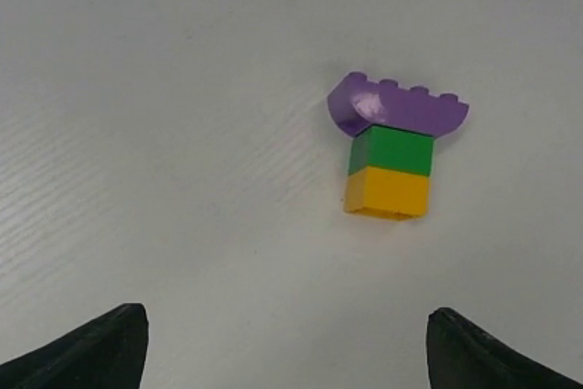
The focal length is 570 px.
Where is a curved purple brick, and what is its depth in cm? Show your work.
Position in the image: (362, 102)
Opposite edges: (328, 98), (456, 128)
Apparent size = sqrt((456 - 328)^2 + (128 - 98)^2) = 131 px
True size ≈ 6.3 cm
Distance = focal length * true size / apparent size = 570 * 6.3 / 131 = 27.4 cm
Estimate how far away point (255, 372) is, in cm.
27.7
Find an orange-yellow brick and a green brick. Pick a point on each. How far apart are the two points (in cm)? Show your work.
Orange-yellow brick: pixel (378, 193), depth ≈ 26.1 cm
Green brick: pixel (401, 150), depth ≈ 26.4 cm
Gap in the image plane ≈ 2.3 cm
Depth gap = 26.4 - 26.1 = 0.3 cm
Total distance = sqrt(gap in the image plane^2 + depth gap^2) = sqrt(2.3^2 + 0.3^2) = 2.3 cm
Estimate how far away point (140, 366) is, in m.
0.145
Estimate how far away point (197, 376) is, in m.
0.271
